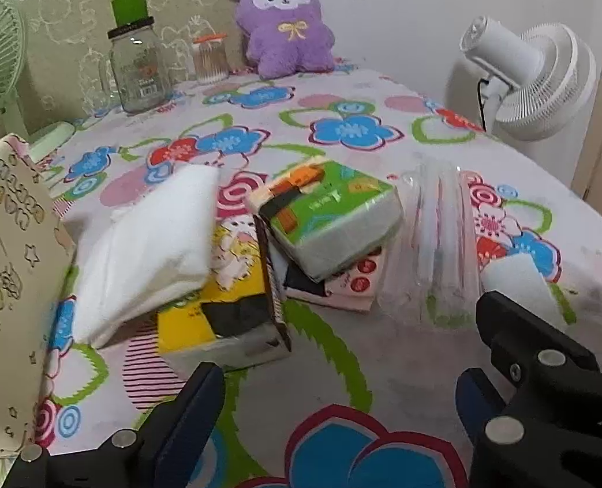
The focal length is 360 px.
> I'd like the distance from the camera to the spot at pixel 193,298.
Depth: 135 mm.
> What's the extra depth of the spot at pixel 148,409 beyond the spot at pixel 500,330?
Depth difference is 32 mm.
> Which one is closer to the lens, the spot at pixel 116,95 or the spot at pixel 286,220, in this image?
Looks like the spot at pixel 286,220.
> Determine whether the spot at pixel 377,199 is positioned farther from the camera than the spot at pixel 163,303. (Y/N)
Y
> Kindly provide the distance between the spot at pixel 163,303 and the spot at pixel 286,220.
Looks like 63 mm.
